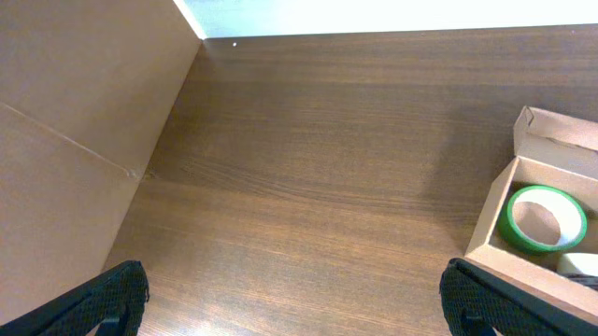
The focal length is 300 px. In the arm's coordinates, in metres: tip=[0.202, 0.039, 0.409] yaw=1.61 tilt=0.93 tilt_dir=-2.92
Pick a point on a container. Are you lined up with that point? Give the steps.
Container: pixel (494, 210)
Going straight down, the gripper lands at: (364, 306)
Error right in the picture: about 0.186 m
Error up in the picture: about 0.117 m
Picture right, in the arm's axes = (cos(yaw), sin(yaw)) = (cos(1.61), sin(1.61)) = (-0.039, 0.999)
Picture up, in the arm's axes = (-sin(yaw), cos(yaw)) = (-0.999, -0.039)
Move = error right * picture right + error up * picture up = 0.186 * (-0.039, 0.999) + 0.117 * (-0.999, -0.039) = (-0.124, 0.181) m
Target = tip + move = (0.202, 0.039) + (-0.124, 0.181) = (0.078, 0.220) m
Distance to move = sqrt((-0.124)^2 + 0.181^2) = 0.219 m
Lined up (within 0.02 m)? 0.219 >= 0.02, so no
